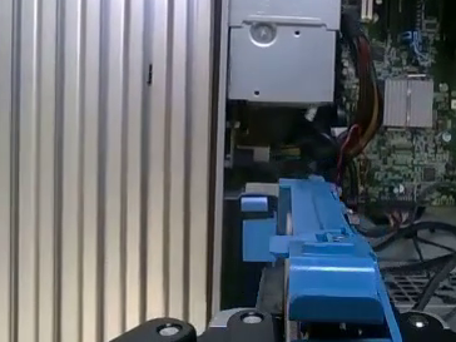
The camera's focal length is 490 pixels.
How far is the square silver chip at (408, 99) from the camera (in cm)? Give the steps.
Actual size ~ 4.3 cm
Edge pixels: (408, 78), (408, 127)
Size in the image = 127 - 78 = 49 px
Depth = focal length * actual size / size in the image = 490 * 4.3 / 49 = 43.0 cm
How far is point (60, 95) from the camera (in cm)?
45.3
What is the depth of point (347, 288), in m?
0.098
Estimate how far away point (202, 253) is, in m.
0.458
